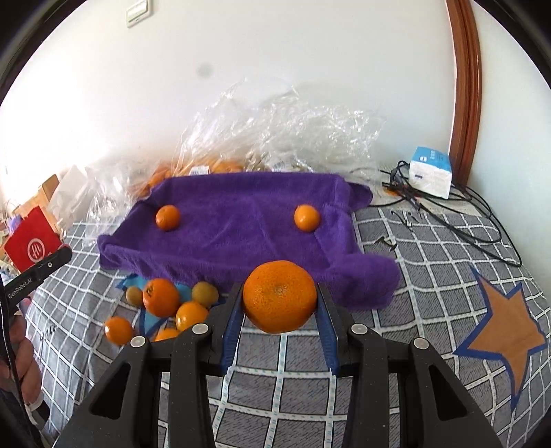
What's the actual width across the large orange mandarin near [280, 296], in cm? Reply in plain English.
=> The estimated width of the large orange mandarin near [280, 296] is 3.7 centimetres.
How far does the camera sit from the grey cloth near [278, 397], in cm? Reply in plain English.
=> Looking through the camera, the grey cloth near [278, 397] is about 13.0 centimetres away.
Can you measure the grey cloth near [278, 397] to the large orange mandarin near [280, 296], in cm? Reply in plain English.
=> The direct distance between the grey cloth near [278, 397] and the large orange mandarin near [280, 296] works out to 10.3 centimetres.
